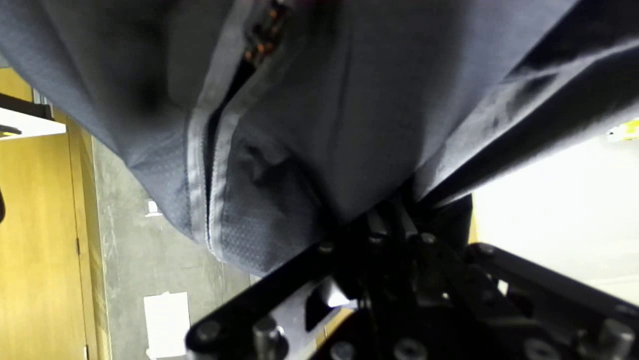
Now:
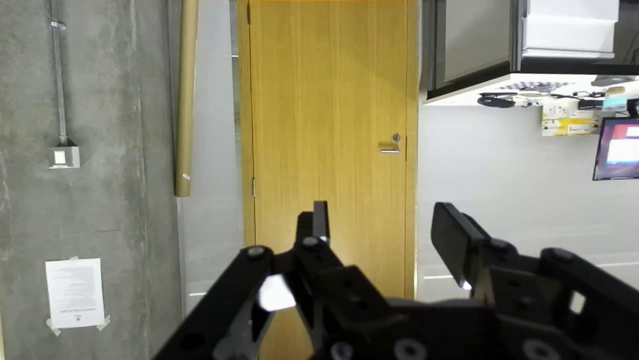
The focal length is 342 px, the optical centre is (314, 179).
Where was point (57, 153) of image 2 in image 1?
[150, 203]
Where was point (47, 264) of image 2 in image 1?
[145, 299]
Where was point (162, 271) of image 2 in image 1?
hidden
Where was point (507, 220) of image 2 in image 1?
[583, 234]
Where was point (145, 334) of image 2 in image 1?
out of view
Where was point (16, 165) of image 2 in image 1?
[121, 216]
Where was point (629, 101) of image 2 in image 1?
out of view
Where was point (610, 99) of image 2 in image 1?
out of view
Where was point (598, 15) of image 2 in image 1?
out of view
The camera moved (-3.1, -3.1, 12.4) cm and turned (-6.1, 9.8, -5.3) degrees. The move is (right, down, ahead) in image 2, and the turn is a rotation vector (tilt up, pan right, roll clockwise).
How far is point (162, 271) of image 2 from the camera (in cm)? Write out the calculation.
Match in image 1: hidden, so can't triangulate
Estimated depth ≈ 167.2 cm
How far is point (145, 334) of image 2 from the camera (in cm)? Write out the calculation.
Match in image 1: out of view, so can't triangulate
Estimated depth ≈ 152.8 cm
